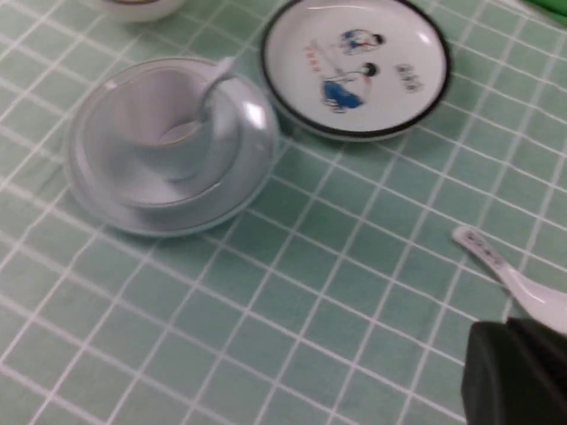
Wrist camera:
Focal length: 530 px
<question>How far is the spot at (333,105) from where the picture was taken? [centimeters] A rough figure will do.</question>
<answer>Approx. 51 cm</answer>
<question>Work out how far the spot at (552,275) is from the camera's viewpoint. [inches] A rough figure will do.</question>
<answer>Approx. 18 in</answer>
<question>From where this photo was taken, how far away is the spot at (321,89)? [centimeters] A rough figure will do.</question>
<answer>Approx. 52 cm</answer>
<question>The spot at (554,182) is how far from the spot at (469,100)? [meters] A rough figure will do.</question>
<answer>Approx. 0.11 m</answer>
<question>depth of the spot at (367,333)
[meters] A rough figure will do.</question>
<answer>Approx. 0.42 m</answer>
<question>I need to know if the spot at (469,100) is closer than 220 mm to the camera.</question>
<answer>No</answer>
